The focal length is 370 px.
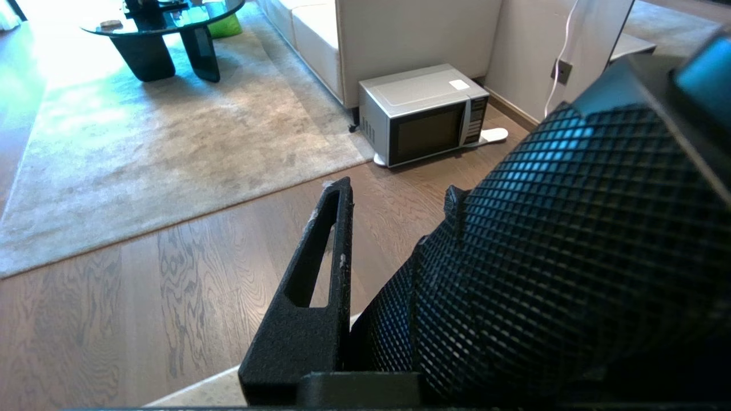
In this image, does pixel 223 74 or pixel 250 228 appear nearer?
pixel 250 228

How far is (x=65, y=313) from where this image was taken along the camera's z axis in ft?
3.996

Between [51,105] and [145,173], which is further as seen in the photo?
[51,105]

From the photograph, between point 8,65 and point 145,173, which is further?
point 8,65

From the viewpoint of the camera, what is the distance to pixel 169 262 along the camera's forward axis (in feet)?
4.441

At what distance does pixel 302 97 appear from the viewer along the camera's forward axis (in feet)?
6.966

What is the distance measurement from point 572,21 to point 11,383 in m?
2.266

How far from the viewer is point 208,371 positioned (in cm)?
107.4

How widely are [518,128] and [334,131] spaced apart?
0.927 meters

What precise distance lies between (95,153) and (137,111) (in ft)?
1.280

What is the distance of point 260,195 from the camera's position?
1.575m

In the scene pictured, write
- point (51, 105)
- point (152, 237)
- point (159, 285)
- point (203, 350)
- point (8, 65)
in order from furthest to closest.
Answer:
1. point (8, 65)
2. point (51, 105)
3. point (152, 237)
4. point (159, 285)
5. point (203, 350)

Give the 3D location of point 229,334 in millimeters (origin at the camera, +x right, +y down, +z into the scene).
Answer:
(-436, 390, 1152)

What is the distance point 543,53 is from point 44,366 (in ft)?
7.060

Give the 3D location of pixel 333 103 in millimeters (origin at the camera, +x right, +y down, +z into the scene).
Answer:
(-189, -612, 2070)

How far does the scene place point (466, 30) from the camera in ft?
5.589

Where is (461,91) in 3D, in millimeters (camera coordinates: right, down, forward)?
(401, -513, 1559)

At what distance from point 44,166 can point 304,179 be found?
129.2cm

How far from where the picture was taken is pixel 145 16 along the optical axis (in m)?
1.935

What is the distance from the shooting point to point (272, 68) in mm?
2392

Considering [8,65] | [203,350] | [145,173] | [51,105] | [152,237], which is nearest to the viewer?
[203,350]

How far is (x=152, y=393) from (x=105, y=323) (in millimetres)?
332

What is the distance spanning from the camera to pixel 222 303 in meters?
1.229
